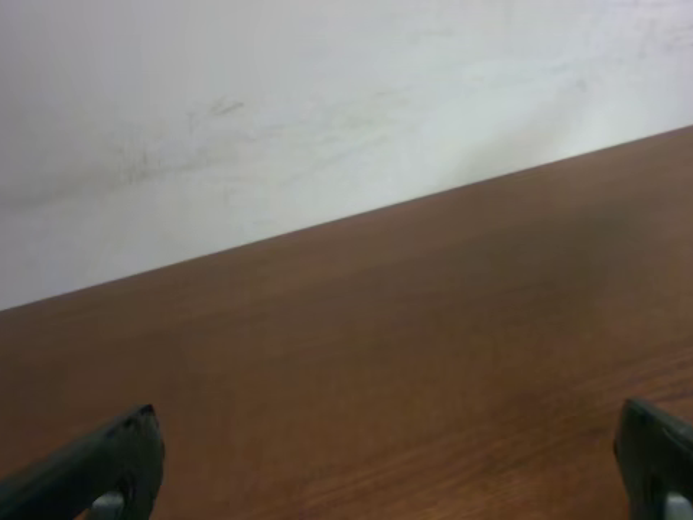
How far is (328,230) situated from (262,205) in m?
0.09

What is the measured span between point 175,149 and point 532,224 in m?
0.42

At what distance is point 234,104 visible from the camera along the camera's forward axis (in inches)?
22.11

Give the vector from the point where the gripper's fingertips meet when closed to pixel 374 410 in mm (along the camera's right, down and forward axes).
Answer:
(12, 73, 236)

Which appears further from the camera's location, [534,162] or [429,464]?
[534,162]

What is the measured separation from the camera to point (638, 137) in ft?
2.11

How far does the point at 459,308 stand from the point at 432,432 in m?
0.13

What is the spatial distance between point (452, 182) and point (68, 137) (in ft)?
1.53

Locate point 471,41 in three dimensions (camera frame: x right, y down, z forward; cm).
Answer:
(15.3, -26.8, 56.0)

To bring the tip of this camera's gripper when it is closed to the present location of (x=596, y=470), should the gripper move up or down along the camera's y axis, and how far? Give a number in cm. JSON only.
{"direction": "down", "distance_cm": 8.4}

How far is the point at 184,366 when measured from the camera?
0.43m

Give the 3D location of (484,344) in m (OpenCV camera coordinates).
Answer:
(0.109, 0.066, 0.361)

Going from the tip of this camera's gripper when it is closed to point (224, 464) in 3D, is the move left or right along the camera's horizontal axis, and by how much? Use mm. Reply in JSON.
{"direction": "left", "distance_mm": 90}

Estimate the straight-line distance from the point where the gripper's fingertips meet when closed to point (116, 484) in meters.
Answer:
0.05

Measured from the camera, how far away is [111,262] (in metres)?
0.63

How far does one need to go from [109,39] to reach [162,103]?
7.7cm

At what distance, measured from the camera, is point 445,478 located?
0.27 meters

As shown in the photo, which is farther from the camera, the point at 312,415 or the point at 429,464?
the point at 312,415

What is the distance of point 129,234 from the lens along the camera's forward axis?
616mm

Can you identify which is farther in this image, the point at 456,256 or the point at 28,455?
the point at 456,256

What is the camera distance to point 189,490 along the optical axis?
1.027 ft

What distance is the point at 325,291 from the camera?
0.49m

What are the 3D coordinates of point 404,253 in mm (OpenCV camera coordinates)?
(65, -7, 516)

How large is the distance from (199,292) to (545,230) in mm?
392

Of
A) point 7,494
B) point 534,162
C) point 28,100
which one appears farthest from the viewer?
point 534,162

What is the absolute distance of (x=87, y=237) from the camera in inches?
24.06

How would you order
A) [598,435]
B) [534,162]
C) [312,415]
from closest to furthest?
[598,435] < [312,415] < [534,162]
